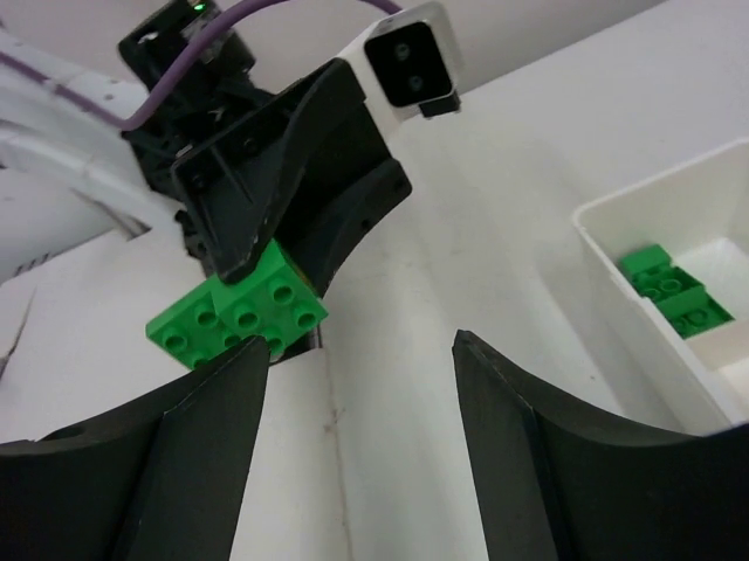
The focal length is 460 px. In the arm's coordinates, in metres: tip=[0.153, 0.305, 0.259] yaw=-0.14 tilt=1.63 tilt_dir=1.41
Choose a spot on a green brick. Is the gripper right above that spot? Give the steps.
Green brick: pixel (274, 306)
Spot straight below the gripper: (485, 536)
Error right in the picture ~ -0.036 m
Error up in the picture ~ 0.027 m
Picture right, in the arm's axes = (cos(yaw), sin(yaw)) = (cos(-0.14), sin(-0.14)) = (0.990, -0.140)
Picture up, in the arm's axes = (-sin(yaw), cos(yaw)) = (0.140, 0.990)
Move = error right * picture right + error up * picture up = -0.036 * (0.990, -0.140) + 0.027 * (0.140, 0.990) = (-0.032, 0.032) m
Goal = tip + move = (0.153, 0.305) + (-0.032, 0.032) = (0.121, 0.337) m
Distance to move = sqrt((-0.032)**2 + 0.032**2) = 0.045 m
Lined up (within 0.02 m)? 0.045 >= 0.02, so no
